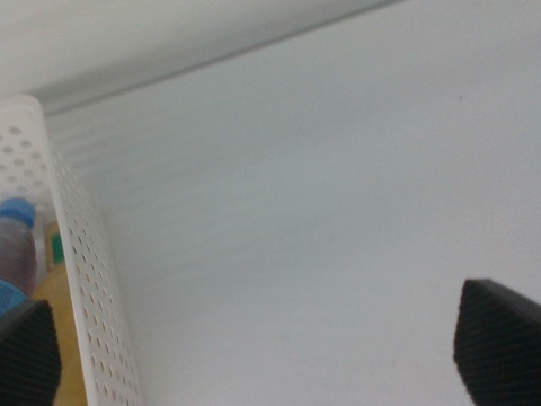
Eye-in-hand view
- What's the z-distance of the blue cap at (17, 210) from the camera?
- ~43.9 centimeters
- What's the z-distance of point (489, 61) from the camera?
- ~52.0 centimeters
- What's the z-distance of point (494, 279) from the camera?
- ~42.7 centimeters
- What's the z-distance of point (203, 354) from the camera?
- ~43.7 centimeters
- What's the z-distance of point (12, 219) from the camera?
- ~43.1 centimeters
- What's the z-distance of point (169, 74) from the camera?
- ~61.0 centimeters
